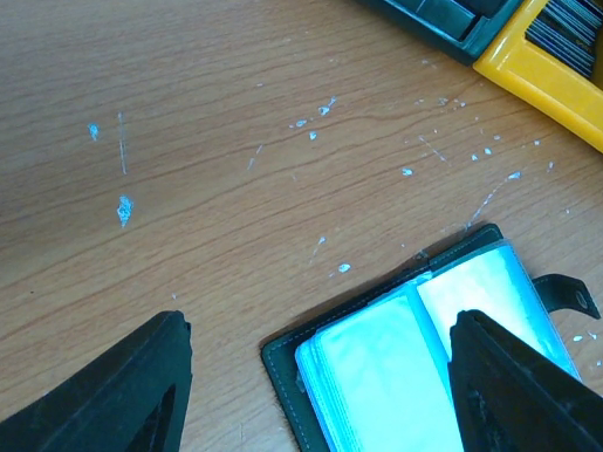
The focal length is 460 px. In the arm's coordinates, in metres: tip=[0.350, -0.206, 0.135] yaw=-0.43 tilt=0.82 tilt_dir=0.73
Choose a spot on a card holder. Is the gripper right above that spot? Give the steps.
Card holder: pixel (386, 370)
Spot straight below the gripper: (211, 326)
Offset right in the picture ≈ 0.080 m
Offset up in the picture ≈ -0.021 m
Picture right, in the arm's axes = (cos(yaw), sin(yaw)) = (cos(-0.43), sin(-0.43)) = (0.909, -0.417)
Picture up, in the arm's axes = (-sin(yaw), cos(yaw)) = (0.417, 0.909)
Move = offset right × picture right + offset up × picture up = 0.080 × (0.909, -0.417) + (-0.021) × (0.417, 0.909) = (0.064, -0.052) m
New position = tip + move = (0.350, -0.206) + (0.064, -0.052) = (0.414, -0.258) m
Length of the move = √(0.064² + (-0.052)²) = 0.082 m
Lined up (within 0.02 m)? 0.082 ≥ 0.02, so no
